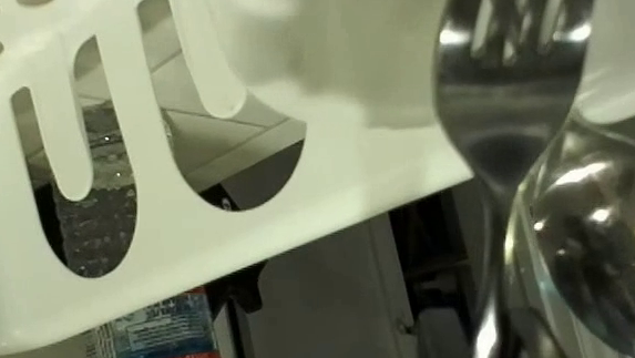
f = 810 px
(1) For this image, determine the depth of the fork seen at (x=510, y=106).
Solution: About 145 mm.
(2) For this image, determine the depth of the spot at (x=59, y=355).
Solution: About 612 mm.
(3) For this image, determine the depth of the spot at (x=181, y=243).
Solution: About 275 mm.
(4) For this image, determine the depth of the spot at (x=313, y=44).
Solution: About 161 mm.
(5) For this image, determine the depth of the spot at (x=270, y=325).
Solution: About 2167 mm.
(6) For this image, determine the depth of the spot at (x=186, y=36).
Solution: About 270 mm.
